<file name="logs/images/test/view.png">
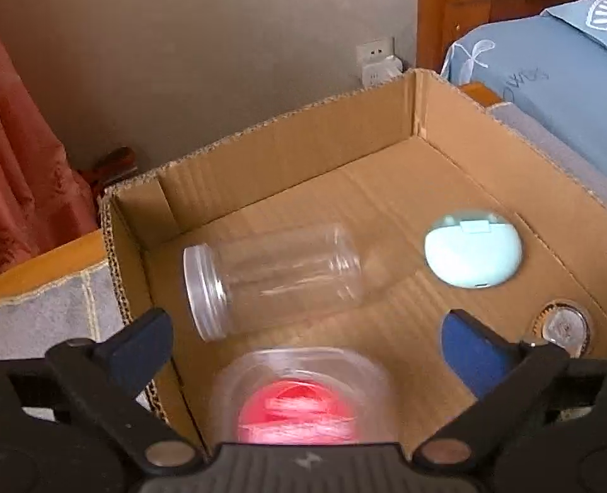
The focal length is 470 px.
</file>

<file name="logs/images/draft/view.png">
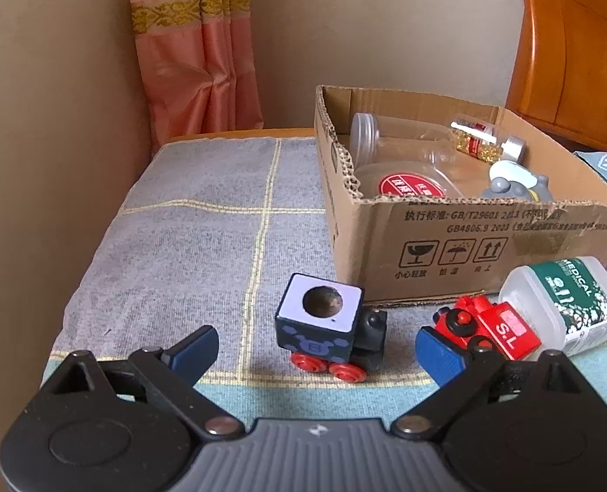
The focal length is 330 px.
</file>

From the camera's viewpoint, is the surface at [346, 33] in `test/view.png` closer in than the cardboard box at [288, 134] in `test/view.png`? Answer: No
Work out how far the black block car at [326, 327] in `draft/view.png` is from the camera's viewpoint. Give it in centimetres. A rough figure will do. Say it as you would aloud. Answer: Twelve centimetres
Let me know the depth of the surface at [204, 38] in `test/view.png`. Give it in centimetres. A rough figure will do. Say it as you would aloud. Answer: Seventy-eight centimetres
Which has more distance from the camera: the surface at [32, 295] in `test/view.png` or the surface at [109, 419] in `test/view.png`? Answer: The surface at [32, 295] in `test/view.png`
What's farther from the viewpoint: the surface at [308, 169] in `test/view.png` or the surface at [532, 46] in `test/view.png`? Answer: The surface at [532, 46] in `test/view.png`
